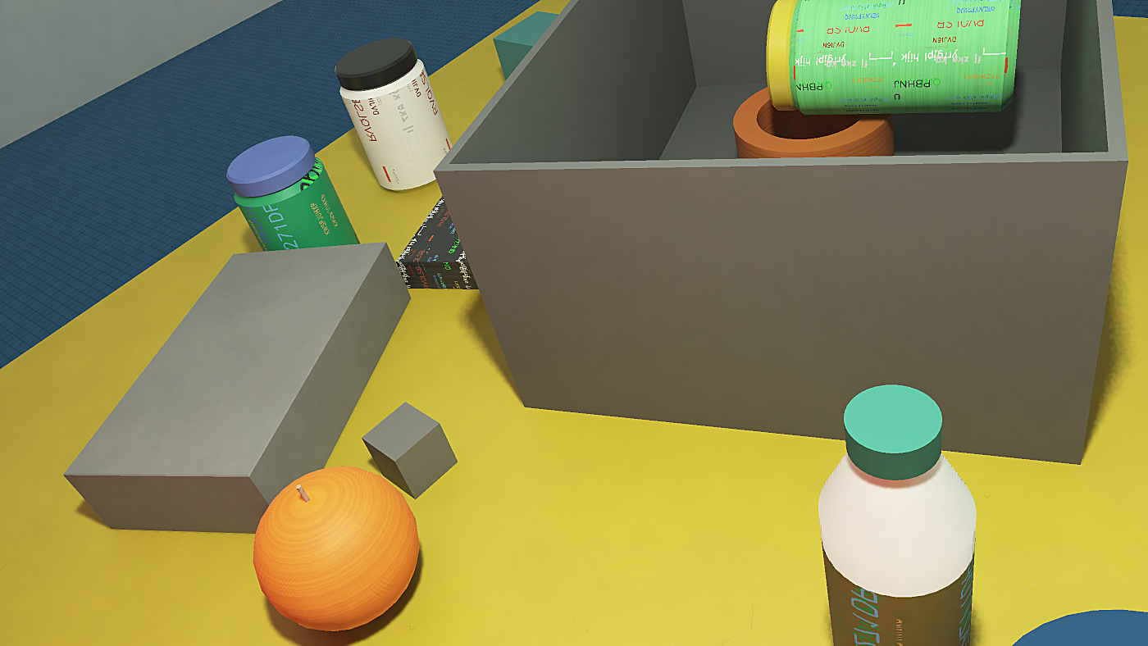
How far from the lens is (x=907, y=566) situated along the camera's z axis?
1.009 feet

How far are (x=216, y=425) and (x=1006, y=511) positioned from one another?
425 millimetres

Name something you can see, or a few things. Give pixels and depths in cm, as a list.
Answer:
- box [244, 391]: 56.0 cm

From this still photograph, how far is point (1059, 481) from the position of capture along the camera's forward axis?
44.1 cm

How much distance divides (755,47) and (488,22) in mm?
2463

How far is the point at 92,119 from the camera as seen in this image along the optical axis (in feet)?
10.791

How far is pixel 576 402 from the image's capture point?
54.8 centimetres

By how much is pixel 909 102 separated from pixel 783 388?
0.232 m

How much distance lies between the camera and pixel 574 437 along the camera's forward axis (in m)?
0.539

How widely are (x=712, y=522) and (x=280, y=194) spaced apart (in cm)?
38.9

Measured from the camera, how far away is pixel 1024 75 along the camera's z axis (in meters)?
0.713

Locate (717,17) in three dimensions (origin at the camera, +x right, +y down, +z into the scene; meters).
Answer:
(0.120, -0.255, 0.778)

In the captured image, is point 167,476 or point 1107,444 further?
point 167,476

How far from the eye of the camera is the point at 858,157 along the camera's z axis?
0.383 metres

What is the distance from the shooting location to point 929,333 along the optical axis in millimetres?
424

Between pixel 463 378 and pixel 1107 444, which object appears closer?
pixel 1107 444

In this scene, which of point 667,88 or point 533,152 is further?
point 667,88

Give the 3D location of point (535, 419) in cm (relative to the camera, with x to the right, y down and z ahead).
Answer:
(-2.3, 5.8, 55.8)
